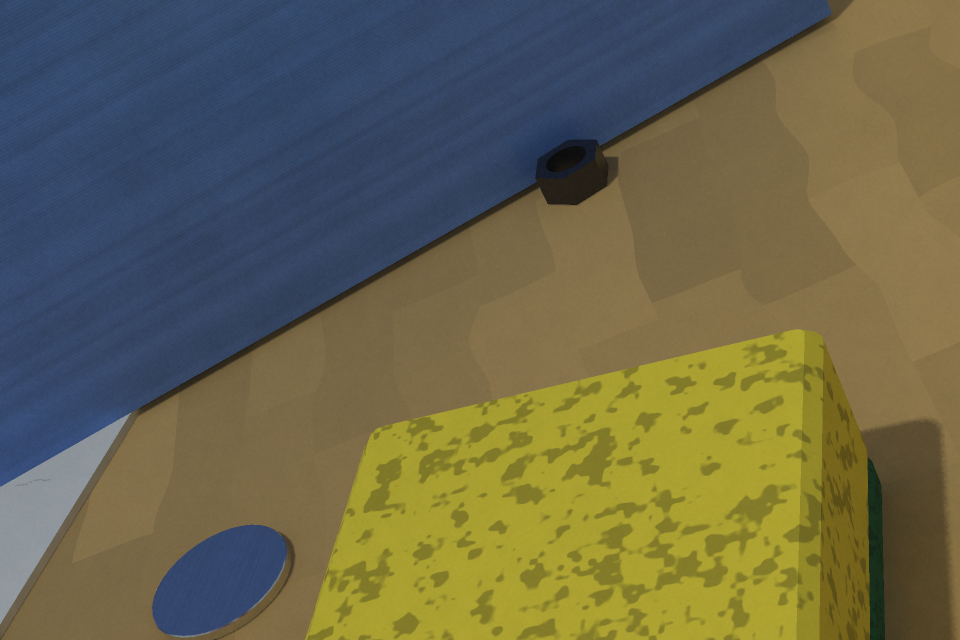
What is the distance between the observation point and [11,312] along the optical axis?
347 millimetres

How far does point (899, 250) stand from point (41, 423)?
170 millimetres

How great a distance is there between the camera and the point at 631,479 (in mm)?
235

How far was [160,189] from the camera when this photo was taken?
1.134 feet

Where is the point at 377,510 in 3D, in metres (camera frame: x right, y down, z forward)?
(-0.014, 0.027, 0.253)

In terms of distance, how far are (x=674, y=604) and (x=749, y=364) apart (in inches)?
1.70

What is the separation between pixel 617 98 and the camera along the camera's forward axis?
367 millimetres

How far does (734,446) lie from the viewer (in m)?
0.232

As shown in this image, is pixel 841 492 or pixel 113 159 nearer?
pixel 841 492

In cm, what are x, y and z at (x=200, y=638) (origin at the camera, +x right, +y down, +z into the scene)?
(-4.6, 5.2, 29.7)

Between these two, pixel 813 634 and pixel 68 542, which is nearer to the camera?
pixel 813 634

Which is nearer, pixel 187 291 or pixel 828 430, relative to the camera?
pixel 828 430

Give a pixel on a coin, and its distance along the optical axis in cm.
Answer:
(221, 583), 30.5 cm

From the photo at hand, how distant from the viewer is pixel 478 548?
0.778ft

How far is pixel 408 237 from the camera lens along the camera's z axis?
1.201 feet

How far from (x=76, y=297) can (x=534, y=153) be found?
3.75 inches

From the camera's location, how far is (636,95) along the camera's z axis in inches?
14.49
